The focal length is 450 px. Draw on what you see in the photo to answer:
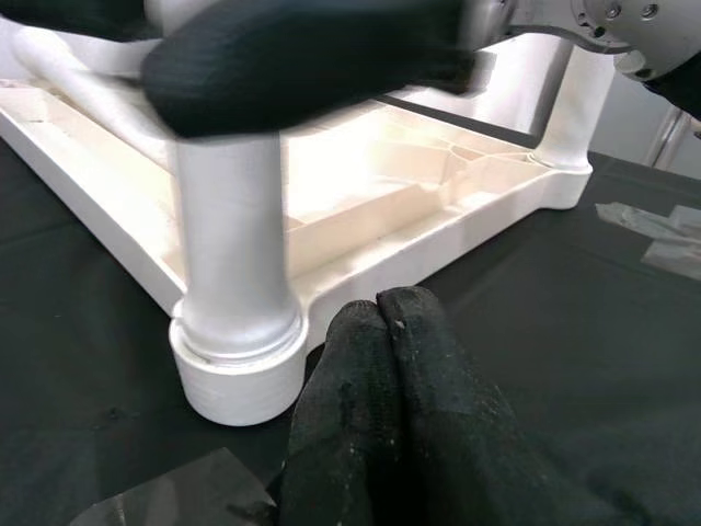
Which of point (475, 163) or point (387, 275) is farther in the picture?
point (475, 163)

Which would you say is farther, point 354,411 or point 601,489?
point 601,489

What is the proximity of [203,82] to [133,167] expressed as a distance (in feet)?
0.703

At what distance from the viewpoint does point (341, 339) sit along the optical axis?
75 mm

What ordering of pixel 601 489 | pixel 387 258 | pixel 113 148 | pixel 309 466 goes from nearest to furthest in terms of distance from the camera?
pixel 309 466 → pixel 601 489 → pixel 387 258 → pixel 113 148

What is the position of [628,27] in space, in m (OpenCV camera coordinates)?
(0.106, -0.090, 0.172)

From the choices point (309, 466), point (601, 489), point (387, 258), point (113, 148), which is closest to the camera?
point (309, 466)

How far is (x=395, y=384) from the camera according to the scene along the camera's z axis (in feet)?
0.215

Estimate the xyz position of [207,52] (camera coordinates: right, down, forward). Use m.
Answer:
(-0.020, -0.028, 0.061)

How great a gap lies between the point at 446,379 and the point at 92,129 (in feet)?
0.969

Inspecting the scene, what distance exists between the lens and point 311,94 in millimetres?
67

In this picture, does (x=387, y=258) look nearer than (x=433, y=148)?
Yes

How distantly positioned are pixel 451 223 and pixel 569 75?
5.25 inches

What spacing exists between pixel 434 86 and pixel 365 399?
0.061m

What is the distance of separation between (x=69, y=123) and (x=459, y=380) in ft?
1.087

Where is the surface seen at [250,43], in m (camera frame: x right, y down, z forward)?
(-0.014, -0.029, 0.060)

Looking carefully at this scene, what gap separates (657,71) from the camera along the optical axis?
0.189 metres

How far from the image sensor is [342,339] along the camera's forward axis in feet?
0.246

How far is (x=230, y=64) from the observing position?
0.061 meters

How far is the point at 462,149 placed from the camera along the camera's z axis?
292mm

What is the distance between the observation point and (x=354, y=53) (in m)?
0.068

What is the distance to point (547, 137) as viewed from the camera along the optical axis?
0.949 feet
